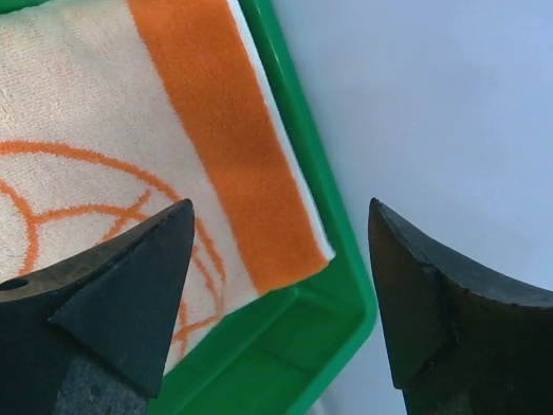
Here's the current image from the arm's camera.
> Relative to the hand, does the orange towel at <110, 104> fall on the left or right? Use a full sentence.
With the gripper as reference, the orange towel at <110, 104> sits to the left.
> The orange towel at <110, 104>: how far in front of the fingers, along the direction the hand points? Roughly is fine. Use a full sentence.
Depth-wise, along the approach, the orange towel at <110, 104> lies in front of the fingers by 6 centimetres.
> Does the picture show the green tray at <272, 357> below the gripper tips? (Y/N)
Y.
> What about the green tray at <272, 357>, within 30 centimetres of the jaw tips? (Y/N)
Y
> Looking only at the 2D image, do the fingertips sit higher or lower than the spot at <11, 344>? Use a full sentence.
The fingertips are higher in the 2D image.
